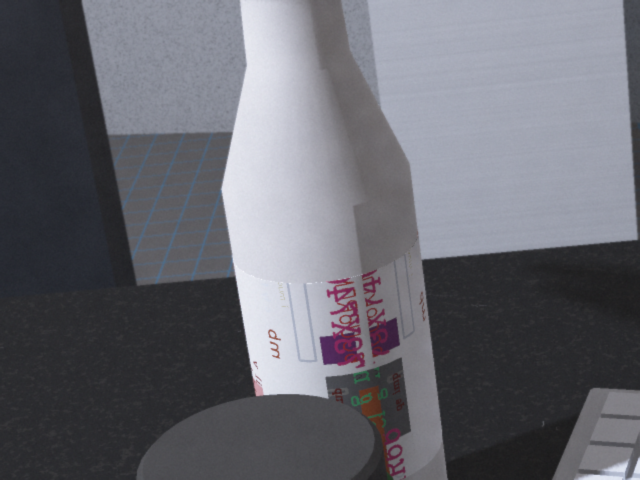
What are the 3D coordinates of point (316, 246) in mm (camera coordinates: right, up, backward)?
(-1, -2, -504)

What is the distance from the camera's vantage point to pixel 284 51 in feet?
1.623

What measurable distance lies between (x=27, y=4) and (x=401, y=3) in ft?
1.245

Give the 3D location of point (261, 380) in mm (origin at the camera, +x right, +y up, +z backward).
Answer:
(-19, -45, -538)

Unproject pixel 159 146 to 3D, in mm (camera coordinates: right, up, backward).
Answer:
(-301, 175, -3129)

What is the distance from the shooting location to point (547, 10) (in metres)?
1.690

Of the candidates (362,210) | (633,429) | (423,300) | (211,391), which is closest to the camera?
(362,210)

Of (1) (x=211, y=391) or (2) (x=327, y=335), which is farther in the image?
(1) (x=211, y=391)

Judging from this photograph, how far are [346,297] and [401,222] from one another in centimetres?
2.9

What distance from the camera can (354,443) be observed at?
0.450m

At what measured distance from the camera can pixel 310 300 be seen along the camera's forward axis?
20.14 inches

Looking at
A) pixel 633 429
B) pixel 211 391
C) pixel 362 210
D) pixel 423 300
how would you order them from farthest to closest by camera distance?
pixel 211 391 > pixel 633 429 > pixel 423 300 > pixel 362 210

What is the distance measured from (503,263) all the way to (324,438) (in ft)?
1.102

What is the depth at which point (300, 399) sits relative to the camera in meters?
0.477

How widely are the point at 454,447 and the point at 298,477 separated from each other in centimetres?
20.3

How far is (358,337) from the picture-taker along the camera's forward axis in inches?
20.36

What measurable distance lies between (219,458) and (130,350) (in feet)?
0.979

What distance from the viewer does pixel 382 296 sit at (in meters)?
0.516

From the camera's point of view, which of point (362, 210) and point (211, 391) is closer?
point (362, 210)

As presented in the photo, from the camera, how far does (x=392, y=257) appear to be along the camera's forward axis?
51.5 cm

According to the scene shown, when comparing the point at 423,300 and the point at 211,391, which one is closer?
the point at 423,300

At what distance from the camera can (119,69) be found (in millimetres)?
3164

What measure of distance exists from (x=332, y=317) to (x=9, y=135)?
1288 mm
